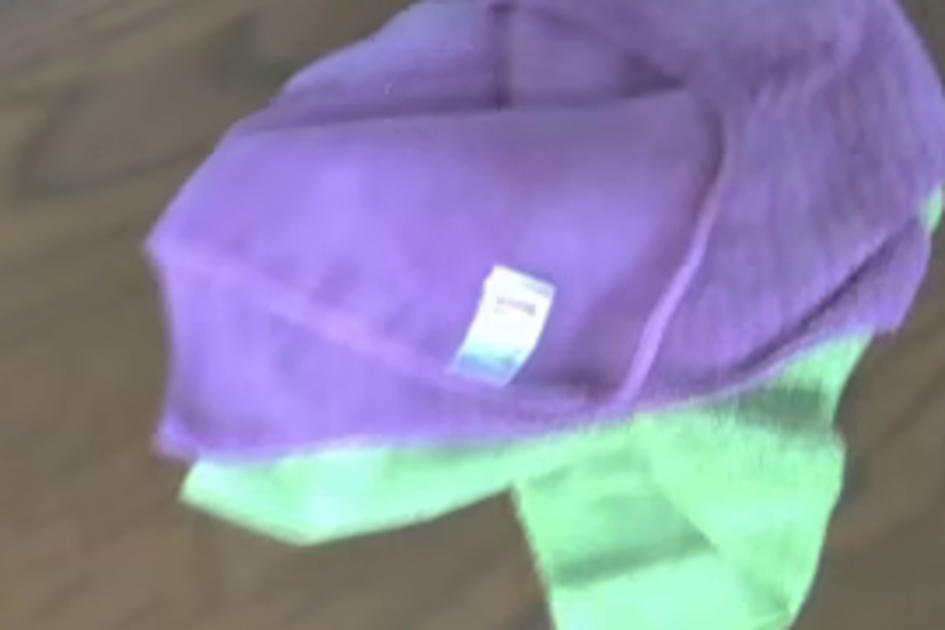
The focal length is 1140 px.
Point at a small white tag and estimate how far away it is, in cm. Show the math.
Location: (519, 295)
Edges: (484, 380), (526, 277)
Apparent size = √((526 − 484)² + (380 − 277)²) = 111 px
True size ≈ 3.5 cm
Depth = focal length × true size ÷ apparent size = 1140 × 3.5 ÷ 111 = 35.9 cm
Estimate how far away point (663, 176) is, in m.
0.337
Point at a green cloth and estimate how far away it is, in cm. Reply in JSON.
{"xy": [677, 502], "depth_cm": 36.2}
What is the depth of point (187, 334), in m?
0.393
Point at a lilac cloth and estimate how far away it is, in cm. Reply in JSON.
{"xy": [652, 127], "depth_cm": 33.8}
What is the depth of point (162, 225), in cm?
39.3
